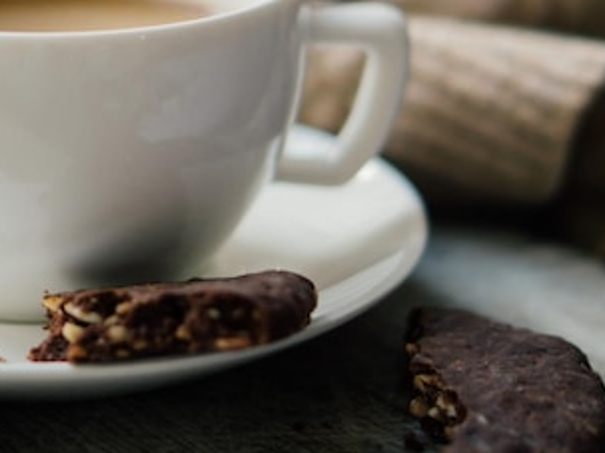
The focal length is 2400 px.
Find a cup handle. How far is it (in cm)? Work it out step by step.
Pixel: (368, 94)
Opposite edges: (326, 184), (378, 2)
Apparent span = √((378 - 326)² + (184 - 2)²) = 189 px
Real span ≈ 3.8 cm
Depth = focal length · real span / apparent span = 2400 · 3.8 / 189 = 48.3 cm
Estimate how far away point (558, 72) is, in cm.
53.1
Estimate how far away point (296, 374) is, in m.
0.448
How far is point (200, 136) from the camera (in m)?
0.441
